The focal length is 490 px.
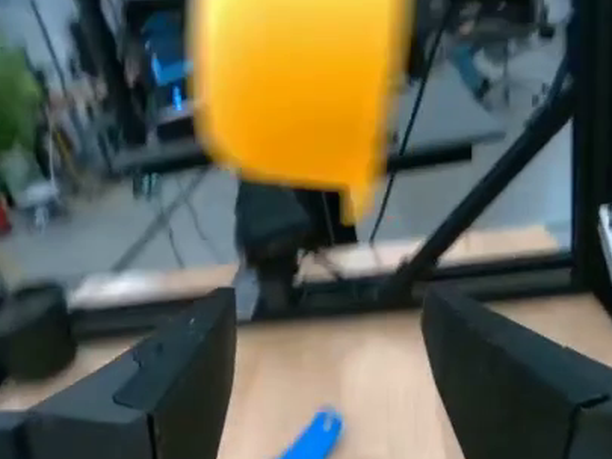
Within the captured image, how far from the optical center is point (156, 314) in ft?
2.188

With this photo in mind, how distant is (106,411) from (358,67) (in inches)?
3.21

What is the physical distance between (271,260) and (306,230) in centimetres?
5.9

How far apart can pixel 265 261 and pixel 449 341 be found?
20.01 inches

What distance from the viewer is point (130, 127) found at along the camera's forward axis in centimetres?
106.0

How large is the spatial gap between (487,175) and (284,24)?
45.3 centimetres

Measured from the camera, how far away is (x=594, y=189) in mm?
497

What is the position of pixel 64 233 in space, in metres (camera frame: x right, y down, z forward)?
(-1.955, 0.030, 3.888)

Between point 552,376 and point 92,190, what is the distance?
17.176 feet

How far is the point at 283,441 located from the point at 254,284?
0.254 m

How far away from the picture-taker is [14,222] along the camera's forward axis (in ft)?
13.711

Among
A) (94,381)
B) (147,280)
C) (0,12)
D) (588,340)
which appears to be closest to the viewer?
(94,381)

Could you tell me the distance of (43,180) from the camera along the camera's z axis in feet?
13.916

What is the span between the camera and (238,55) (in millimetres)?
105

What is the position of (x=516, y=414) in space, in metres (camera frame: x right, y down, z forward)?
(0.032, 0.028, 0.074)

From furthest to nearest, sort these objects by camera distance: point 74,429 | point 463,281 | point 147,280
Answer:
point 147,280
point 463,281
point 74,429

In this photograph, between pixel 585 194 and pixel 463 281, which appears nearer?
pixel 585 194

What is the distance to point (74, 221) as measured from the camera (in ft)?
13.528

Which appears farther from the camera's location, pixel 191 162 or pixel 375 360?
pixel 191 162

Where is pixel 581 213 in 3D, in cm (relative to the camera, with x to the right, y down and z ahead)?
(28.7, -1.7, 51.5)

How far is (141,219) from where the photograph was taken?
148.45 inches

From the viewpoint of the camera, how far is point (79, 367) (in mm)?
620

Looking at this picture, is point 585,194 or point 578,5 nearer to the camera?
point 578,5
